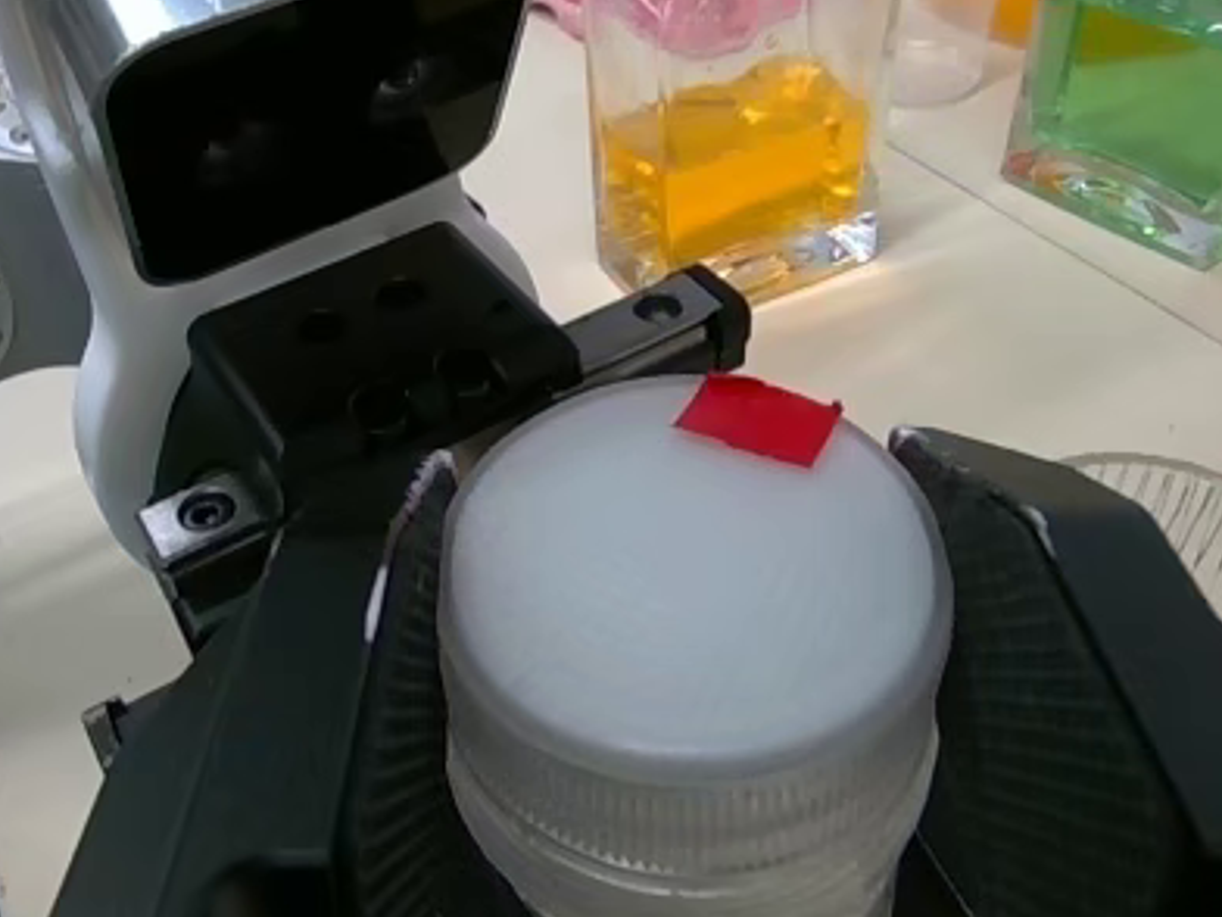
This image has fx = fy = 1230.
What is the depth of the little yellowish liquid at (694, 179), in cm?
42.7
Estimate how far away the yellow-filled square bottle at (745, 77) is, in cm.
40.7
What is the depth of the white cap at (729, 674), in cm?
8.2
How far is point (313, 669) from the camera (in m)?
0.069
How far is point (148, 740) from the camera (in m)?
0.065
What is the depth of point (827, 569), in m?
0.083
